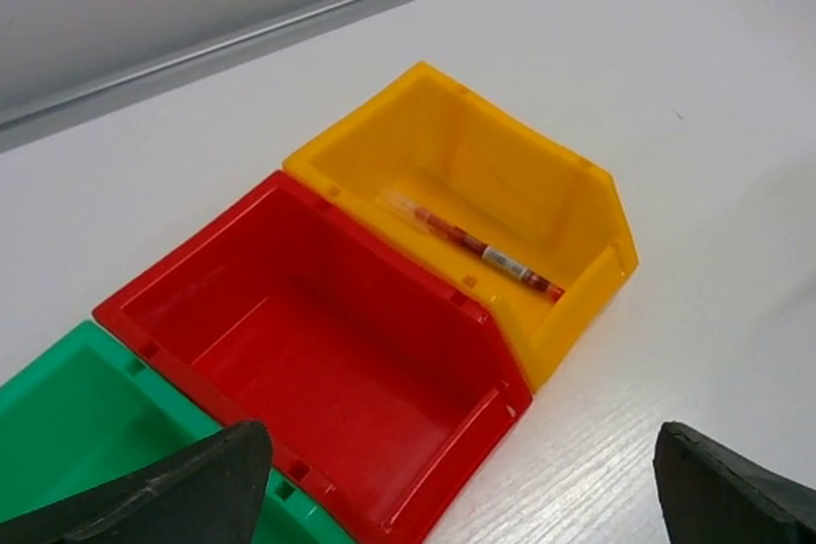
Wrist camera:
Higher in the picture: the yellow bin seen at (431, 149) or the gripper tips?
The yellow bin seen at (431, 149)
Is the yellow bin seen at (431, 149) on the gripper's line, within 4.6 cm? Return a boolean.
False
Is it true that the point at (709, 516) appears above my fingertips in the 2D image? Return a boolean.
False
